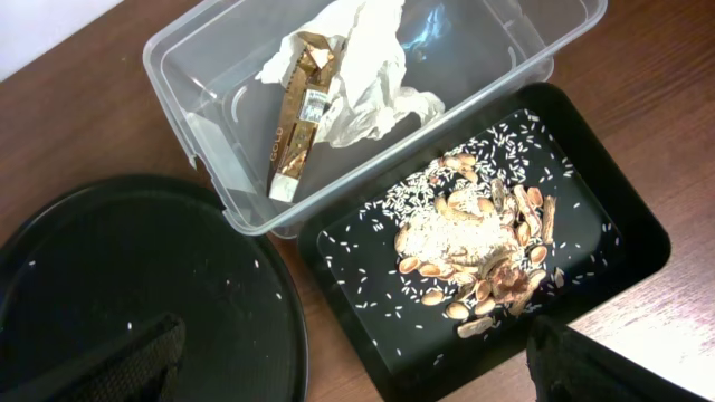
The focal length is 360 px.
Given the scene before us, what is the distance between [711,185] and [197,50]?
47.9 centimetres

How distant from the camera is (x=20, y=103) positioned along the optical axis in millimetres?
422

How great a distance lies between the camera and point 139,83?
0.407 meters

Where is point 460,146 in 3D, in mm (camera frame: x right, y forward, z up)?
(104, 354, 52)

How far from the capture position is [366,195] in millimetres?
356

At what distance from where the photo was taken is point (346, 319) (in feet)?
1.100

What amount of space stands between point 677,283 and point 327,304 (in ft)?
1.044

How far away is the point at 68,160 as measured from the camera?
40.6cm

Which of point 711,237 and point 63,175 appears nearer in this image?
point 711,237

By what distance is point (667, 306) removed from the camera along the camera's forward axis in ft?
1.052

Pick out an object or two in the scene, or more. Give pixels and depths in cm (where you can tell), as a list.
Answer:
- clear plastic rectangular tub (201, 101)
- shallow black rectangular tray (626, 223): 31.8 cm
- glossy brown wrapper (297, 123): 34.3 cm

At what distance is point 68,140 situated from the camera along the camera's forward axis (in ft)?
1.341

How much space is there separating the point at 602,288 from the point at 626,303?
1.23 inches

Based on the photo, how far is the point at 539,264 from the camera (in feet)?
1.086

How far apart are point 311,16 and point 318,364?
343 mm

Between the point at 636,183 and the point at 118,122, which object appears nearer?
the point at 636,183

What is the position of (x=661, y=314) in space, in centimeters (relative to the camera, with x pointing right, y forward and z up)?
(27.4, 32.0, -10.2)
